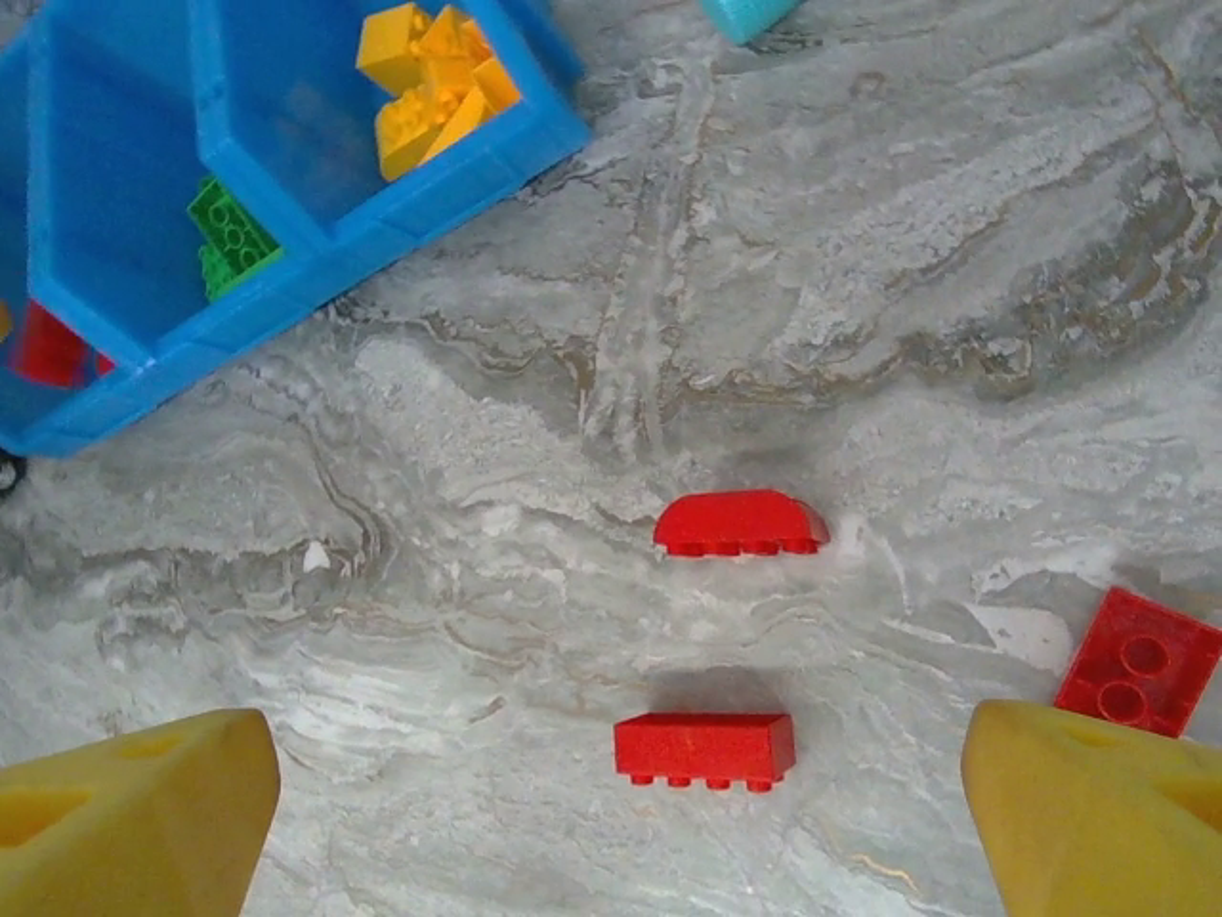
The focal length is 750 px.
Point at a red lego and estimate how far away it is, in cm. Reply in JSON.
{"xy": [718, 749], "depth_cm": 27.4}
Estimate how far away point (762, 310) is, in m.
0.326
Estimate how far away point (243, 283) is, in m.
0.412
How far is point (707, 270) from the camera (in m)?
0.342
